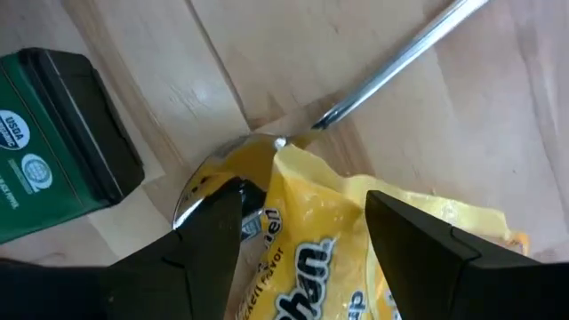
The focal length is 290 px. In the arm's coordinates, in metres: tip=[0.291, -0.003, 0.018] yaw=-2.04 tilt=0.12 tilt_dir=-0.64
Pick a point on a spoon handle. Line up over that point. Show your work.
Spoon handle: at (401, 61)
Spot straight below the gripper: (311, 206)
Gap right in the image ≈ 0.042 m
Gap up in the image ≈ 0.055 m
Image right, in the arm's axes = (cos(yaw), sin(yaw)) = (cos(-2.04), sin(-2.04)) = (-0.452, -0.892)
Image up, in the arm's axes = (-sin(yaw), cos(yaw)) = (0.892, -0.452)
Move = gap right · image right + gap up · image up = 0.042 · (-0.452, -0.892) + 0.055 · (0.892, -0.452) = (0.030, -0.062) m
New position = tip + move = (0.291, -0.003) + (0.030, -0.062) = (0.321, -0.065) m
Distance to move = √(0.030² + (-0.062)²) = 0.069 m
Lined up already (within 0.02 m)? 0.069 ≥ 0.02, so no
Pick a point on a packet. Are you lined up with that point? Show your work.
Packet: at (356, 258)
Spot straight below the gripper: (311, 206)
Gap right in the image ≈ 0.017 m
Gap up in the image ≈ -0.017 m
Image right, in the arm's axes = (cos(yaw), sin(yaw)) = (cos(-2.04), sin(-2.04)) = (-0.452, -0.892)
Image up, in the arm's axes = (-sin(yaw), cos(yaw)) = (0.892, -0.452)
Move = gap right · image right + gap up · image up = 0.017 · (-0.452, -0.892) + (-0.017) · (0.892, -0.452) = (-0.023, -0.007) m
New position = tip + move = (0.291, -0.003) + (-0.023, -0.007) = (0.268, -0.010) m
Distance to move = √((-0.023)² + (-0.007)²) = 0.024 m
Lined up (within 0.02 m)? 0.024 ≥ 0.02, so no
